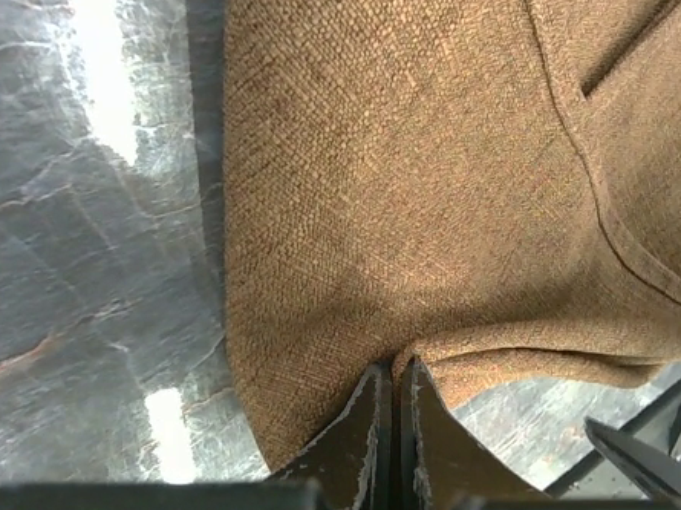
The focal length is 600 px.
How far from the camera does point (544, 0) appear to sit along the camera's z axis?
0.466 feet

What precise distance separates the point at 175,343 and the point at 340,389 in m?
0.044

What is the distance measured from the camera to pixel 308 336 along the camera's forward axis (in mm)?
138

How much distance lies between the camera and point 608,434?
0.669 ft

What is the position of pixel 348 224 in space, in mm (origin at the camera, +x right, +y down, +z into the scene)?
(2, -7, 133)

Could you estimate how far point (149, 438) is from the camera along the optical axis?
12.7 centimetres

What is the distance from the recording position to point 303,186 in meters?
0.121

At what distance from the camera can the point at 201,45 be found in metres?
0.100

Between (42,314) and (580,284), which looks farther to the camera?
(580,284)

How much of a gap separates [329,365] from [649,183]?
5.49 inches

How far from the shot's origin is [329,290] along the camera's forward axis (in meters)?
0.137

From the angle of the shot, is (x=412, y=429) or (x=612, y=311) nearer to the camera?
(x=412, y=429)

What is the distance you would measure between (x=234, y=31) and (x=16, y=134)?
0.118 ft

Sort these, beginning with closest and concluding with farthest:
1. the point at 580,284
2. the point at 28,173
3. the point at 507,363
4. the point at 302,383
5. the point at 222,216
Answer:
the point at 28,173, the point at 222,216, the point at 302,383, the point at 507,363, the point at 580,284

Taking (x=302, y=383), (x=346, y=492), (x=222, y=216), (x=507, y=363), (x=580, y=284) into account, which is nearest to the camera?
(x=346, y=492)

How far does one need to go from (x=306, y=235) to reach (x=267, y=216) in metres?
0.011

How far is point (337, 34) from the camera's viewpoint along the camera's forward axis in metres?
0.113

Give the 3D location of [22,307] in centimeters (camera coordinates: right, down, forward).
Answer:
(-5.0, 0.8, 10.0)

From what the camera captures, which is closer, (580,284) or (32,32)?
(32,32)

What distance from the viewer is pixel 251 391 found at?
0.135 meters

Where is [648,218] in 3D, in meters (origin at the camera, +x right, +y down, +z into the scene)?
(0.114, -0.014, 0.212)

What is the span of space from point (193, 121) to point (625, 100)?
0.137 metres

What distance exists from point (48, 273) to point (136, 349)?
0.023m
